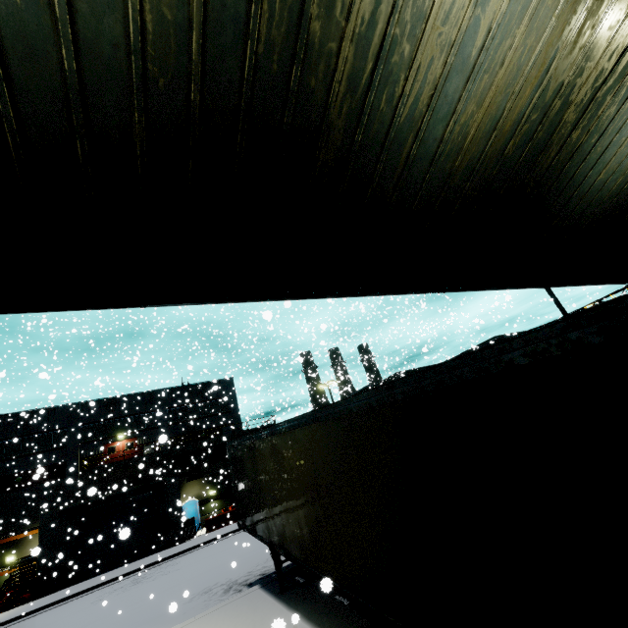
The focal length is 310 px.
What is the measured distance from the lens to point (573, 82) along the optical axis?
190 inches

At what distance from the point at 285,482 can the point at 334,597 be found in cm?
282

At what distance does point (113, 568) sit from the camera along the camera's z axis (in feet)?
74.0

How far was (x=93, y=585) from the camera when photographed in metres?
18.5

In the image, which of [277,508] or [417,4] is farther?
[277,508]

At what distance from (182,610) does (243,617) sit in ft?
14.8

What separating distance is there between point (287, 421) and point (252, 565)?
1025cm

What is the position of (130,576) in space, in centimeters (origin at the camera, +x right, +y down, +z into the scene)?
(-1110, 1583, 1894)

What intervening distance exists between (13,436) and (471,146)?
41936mm

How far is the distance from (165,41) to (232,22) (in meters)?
0.61

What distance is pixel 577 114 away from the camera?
17.3 feet

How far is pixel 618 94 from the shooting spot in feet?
17.7

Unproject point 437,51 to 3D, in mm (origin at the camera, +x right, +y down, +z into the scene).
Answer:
(1445, -3079, 3684)

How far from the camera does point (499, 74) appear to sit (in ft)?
13.8

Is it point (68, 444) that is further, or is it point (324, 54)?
point (68, 444)

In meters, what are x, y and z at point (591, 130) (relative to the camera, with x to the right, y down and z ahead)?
(5.01, -3.31, 5.68)

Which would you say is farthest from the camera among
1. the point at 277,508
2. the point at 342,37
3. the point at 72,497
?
the point at 72,497

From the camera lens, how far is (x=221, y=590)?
11.0 metres

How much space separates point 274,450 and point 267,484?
1.30 meters

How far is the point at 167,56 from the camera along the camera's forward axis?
275 cm

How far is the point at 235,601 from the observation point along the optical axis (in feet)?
28.3

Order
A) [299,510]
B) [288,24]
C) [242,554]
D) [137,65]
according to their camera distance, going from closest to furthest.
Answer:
1. [137,65]
2. [288,24]
3. [299,510]
4. [242,554]

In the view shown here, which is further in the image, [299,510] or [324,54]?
[299,510]
